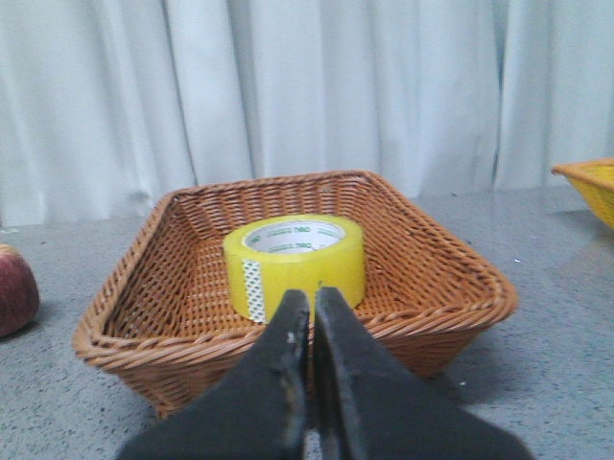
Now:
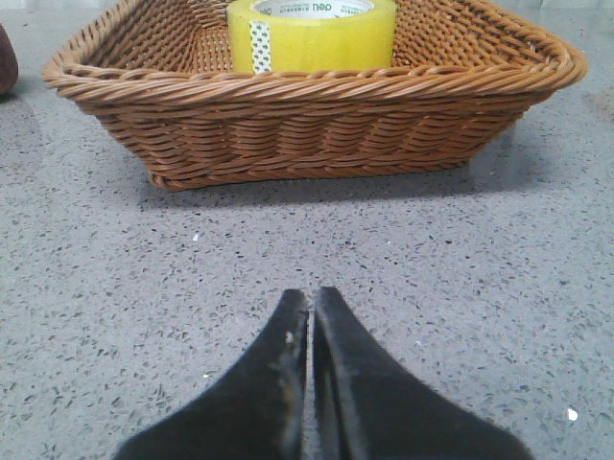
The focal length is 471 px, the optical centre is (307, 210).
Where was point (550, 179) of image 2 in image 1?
[514, 387]
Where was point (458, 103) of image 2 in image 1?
[417, 338]
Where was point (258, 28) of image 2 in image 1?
[249, 265]
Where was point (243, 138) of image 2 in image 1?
hidden
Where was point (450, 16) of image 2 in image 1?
[408, 232]
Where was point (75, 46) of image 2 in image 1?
[98, 307]
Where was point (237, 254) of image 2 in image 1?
out of view
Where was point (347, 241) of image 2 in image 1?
out of view
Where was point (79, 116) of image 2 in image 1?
hidden
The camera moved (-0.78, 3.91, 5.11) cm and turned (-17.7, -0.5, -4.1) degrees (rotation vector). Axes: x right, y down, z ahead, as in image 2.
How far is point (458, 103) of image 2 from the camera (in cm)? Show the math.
Match in image 1: (417, 338)
Lens distortion: small
Without the rotation = (417, 338) rotated by (17.7, 0.5, 4.1) degrees = (413, 197)
Shift in y = 197 − 103 = 94 px
Pixels from centre = 197 − 210 = -13 px
Depth = (focal length × move down − pixels from centre × move ahead) ÷ shift = (471 × 3.91 − (-13) × 5.11) ÷ 94 = (1841.61 − (-66.43)) ÷ 94 = 1908.04 ÷ 94 = 20.3 cm
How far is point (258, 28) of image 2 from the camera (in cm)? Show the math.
Match in image 1: (249, 265)
Lens distortion: small
Without the rotation = (249, 265) rotated by (17.7, 0.5, 4.1) degrees = (254, 114)
Shift in y = 114 − 28 = 86 px
Pixels from centre = 114 − 210 = -96 px
Depth = (focal length × move down − pixels from centre × move ahead) ÷ shift = (471 × 3.91 − (-96) × 5.11) ÷ 86 = (1841.61 − (-490.56)) ÷ 86 = 2332.17 ÷ 86 = 27.1 cm
